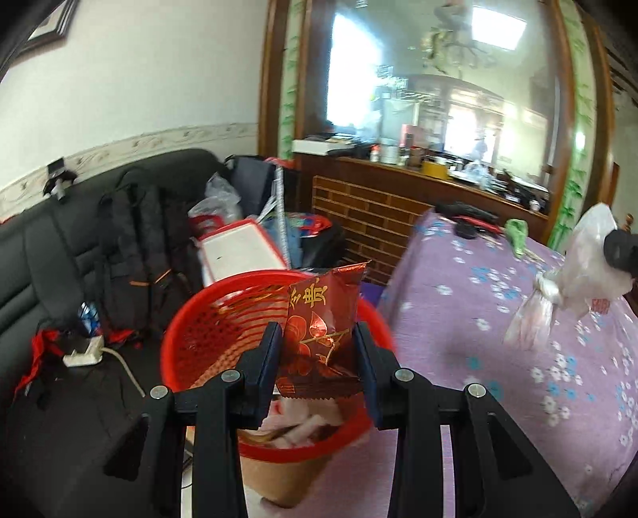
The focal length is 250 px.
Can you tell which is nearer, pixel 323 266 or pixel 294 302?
pixel 294 302

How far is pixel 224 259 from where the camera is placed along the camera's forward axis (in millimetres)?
735

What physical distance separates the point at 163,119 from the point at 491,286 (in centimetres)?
140.4

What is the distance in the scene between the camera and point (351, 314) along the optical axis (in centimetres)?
10.7

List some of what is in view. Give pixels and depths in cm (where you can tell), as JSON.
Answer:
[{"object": "red mesh basket", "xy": [191, 339]}, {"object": "red foil snack wrapper", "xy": [321, 330], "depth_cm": 10.0}]

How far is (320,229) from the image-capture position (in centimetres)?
100.4

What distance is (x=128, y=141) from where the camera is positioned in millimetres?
758

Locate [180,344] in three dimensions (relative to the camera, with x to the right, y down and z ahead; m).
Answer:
(-0.124, 0.071, 0.188)

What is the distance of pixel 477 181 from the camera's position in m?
0.78

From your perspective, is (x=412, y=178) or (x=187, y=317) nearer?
(x=187, y=317)

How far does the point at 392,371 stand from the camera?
0.262 feet

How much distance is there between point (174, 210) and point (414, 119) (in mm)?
1046

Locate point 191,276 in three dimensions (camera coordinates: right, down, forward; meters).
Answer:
(-0.371, 0.034, 0.654)

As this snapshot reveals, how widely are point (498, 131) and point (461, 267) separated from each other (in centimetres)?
84.2

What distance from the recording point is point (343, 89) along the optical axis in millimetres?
1054

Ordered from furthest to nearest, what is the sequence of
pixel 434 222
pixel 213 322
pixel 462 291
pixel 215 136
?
pixel 215 136
pixel 434 222
pixel 462 291
pixel 213 322

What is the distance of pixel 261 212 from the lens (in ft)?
3.32

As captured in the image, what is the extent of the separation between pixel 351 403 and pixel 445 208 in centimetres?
60.8
